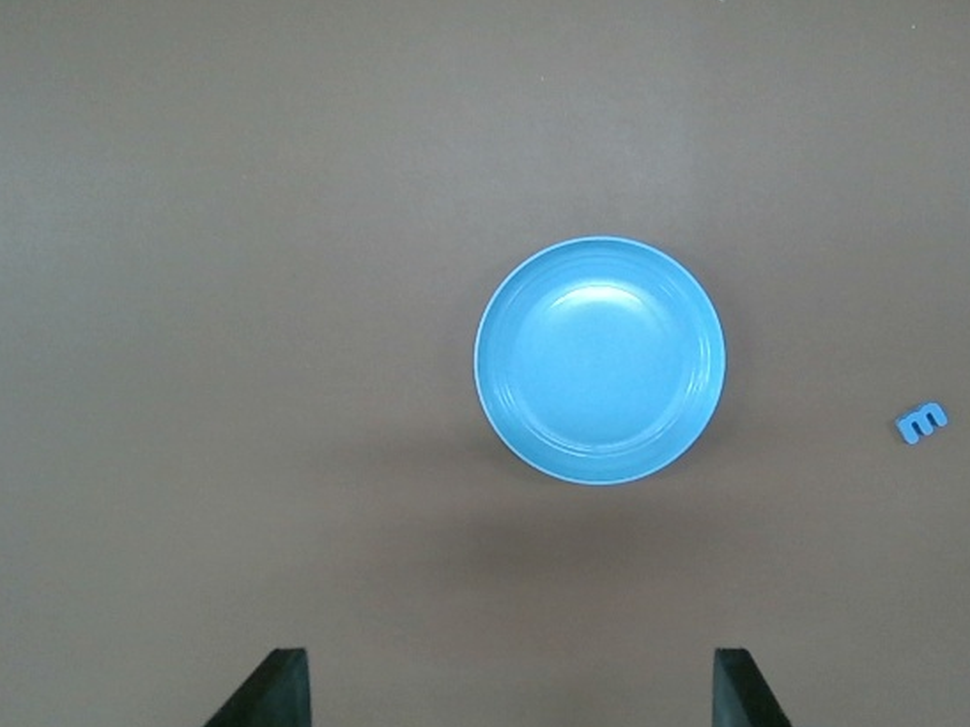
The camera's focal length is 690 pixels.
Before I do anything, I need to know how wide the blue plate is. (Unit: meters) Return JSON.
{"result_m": 0.197}

